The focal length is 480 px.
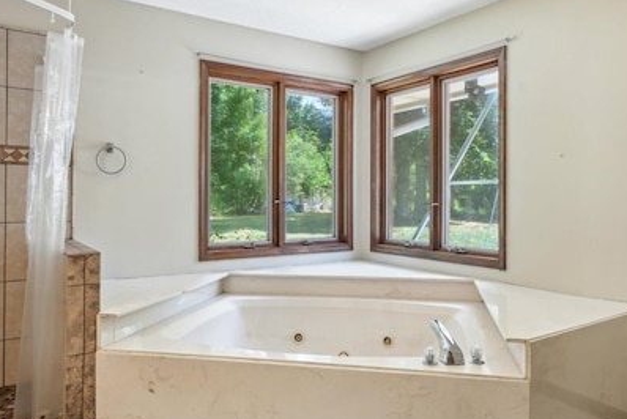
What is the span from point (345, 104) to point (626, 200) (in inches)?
85.7

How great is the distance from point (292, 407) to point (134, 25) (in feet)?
7.84

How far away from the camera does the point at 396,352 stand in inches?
108

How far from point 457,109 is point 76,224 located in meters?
2.49

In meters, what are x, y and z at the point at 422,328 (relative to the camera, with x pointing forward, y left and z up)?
(2.72, -0.62, -0.67)

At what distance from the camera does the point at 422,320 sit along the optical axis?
272cm

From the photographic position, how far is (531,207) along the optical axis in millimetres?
2687

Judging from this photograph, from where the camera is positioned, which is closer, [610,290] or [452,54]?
[610,290]

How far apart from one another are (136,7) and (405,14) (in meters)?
1.68

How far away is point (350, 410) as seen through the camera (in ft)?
6.14

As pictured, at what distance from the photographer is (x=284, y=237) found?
357cm

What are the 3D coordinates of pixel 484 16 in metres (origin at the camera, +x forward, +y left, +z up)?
(2.91, -1.06, 1.19)

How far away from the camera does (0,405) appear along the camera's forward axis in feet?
7.69

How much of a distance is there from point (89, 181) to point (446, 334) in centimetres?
216

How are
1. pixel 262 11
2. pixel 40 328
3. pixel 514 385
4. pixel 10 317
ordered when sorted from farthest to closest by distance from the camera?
pixel 262 11, pixel 10 317, pixel 40 328, pixel 514 385

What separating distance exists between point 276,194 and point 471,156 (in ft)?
4.58

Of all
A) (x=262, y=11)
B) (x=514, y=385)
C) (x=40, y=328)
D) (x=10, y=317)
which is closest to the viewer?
(x=514, y=385)

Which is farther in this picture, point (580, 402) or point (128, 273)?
point (128, 273)

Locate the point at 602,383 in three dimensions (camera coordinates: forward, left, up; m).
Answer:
(2.00, -1.22, -0.73)

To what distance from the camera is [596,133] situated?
2379mm

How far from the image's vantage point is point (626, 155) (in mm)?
2254

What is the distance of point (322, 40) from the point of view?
3.62 metres

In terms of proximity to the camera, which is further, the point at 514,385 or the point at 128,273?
the point at 128,273
